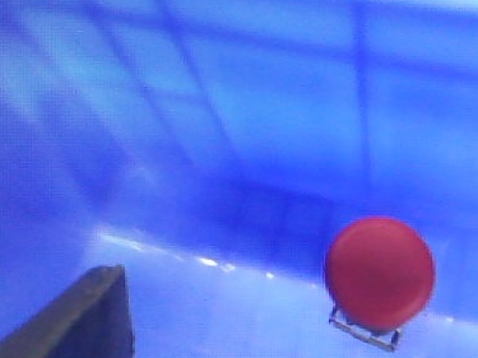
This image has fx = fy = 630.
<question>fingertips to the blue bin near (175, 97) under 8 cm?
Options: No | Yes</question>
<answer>No</answer>
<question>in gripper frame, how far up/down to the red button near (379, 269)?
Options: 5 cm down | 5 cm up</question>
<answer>5 cm down</answer>
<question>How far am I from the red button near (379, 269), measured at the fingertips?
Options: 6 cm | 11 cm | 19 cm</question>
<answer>11 cm</answer>
